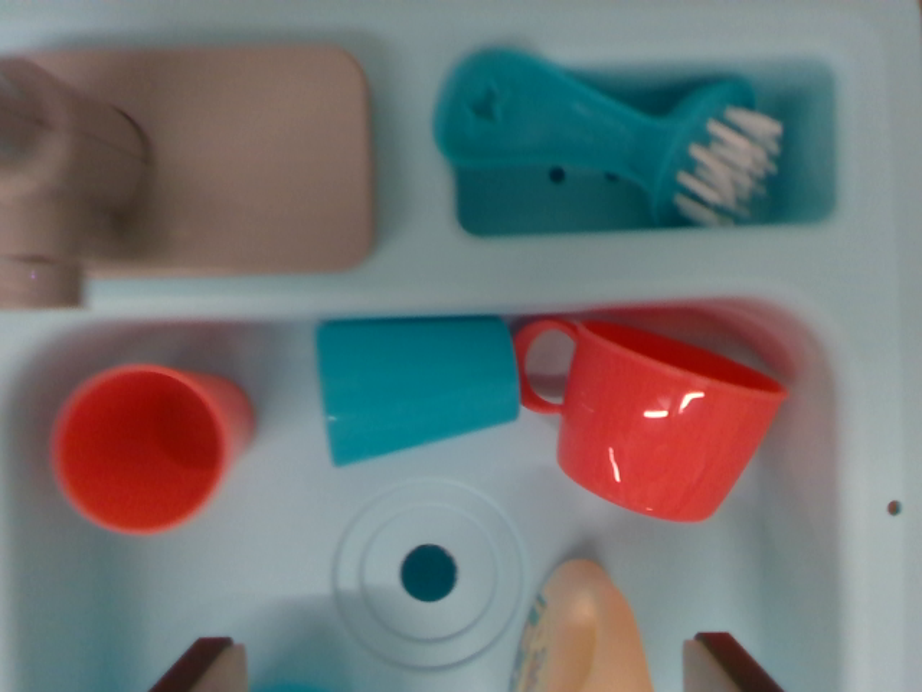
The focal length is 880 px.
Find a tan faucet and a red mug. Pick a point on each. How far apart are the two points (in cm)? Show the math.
Tan faucet: pixel (58, 173), depth ≈ 15.1 cm
Red mug: pixel (656, 421), depth ≈ 22.5 cm
Gap across the image ≈ 12.7 cm
Depth gap = 22.5 - 15.1 = 7.4 cm
Distance = √(gap across the image² + depth gap²) = √(12.7² + 7.4²) = 14.7 cm
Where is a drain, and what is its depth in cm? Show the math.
Location: (428, 573)
Opposite edges: (428, 544), (428, 601)
Size in pixels = 601 - 544 = 57 px
Actual size ≈ 1.8 cm
Depth = focal length · actual size / size in pixels = 880 · 1.8 / 57 = 27.8 cm
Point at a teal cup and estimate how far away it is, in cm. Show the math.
Location: (415, 387)
Opposite edges: (323, 395), (515, 372)
Size in pixels = √((515 - 323)² + (395 - 372)²) = 193 px
Actual size ≈ 5.2 cm
Depth = focal length · actual size / size in pixels = 880 · 5.2 / 193 = 23.7 cm
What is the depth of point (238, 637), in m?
0.271
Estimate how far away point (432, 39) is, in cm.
20.2
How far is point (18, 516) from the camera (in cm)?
21.1
